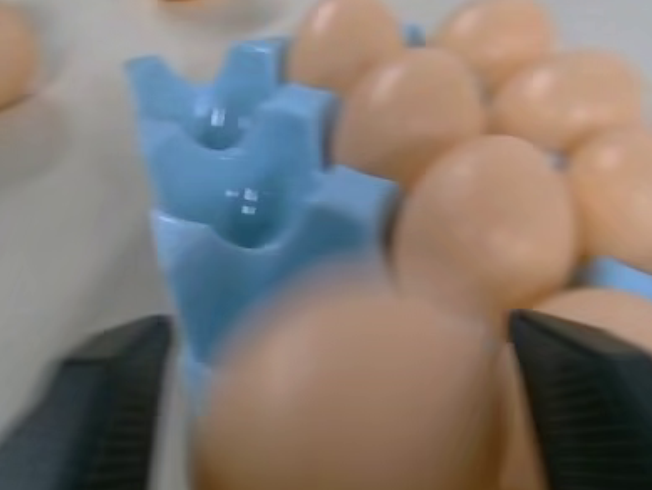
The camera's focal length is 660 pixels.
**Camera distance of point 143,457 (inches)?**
Maybe 3.1 inches.

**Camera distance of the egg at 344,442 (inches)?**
Maybe 3.2 inches.

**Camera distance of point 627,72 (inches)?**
Maybe 7.6 inches.

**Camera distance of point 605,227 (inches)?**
Maybe 6.2 inches.

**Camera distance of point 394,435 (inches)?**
Maybe 3.3 inches.

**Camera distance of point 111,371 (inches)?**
Maybe 2.9 inches.

